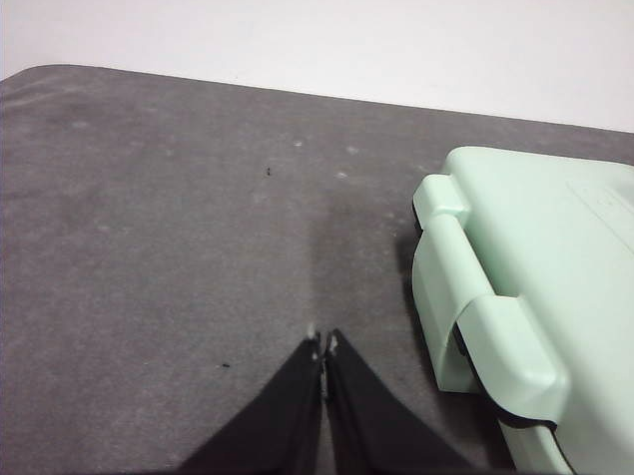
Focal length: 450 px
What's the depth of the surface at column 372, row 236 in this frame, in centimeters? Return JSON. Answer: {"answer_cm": 38.2}
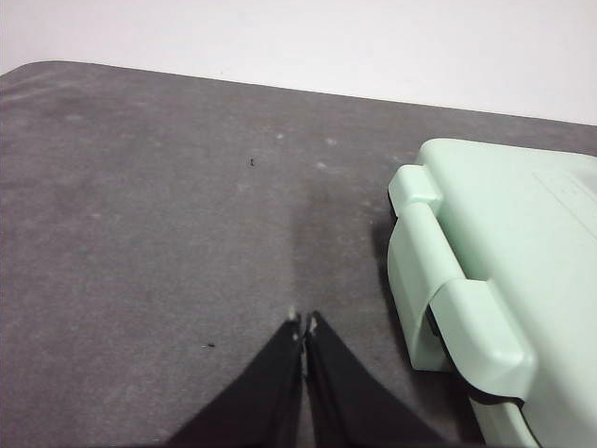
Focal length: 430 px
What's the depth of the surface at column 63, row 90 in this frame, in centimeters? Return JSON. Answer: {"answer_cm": 56.1}
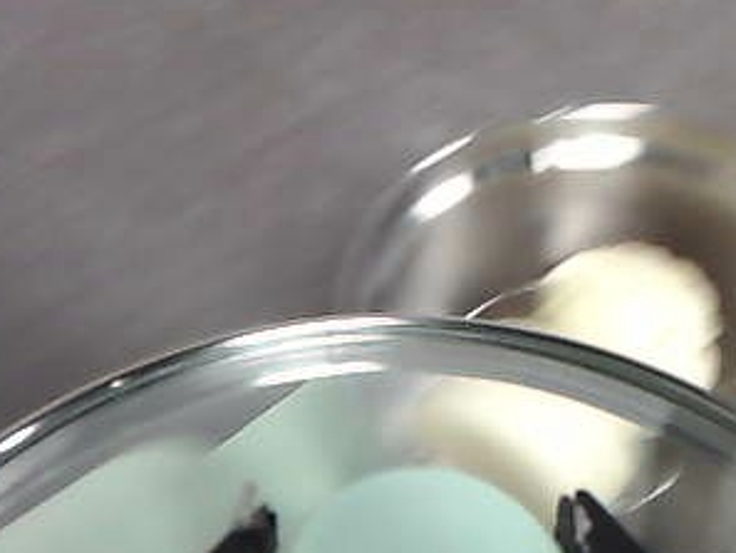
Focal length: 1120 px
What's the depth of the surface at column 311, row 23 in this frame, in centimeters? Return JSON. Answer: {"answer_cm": 60.2}
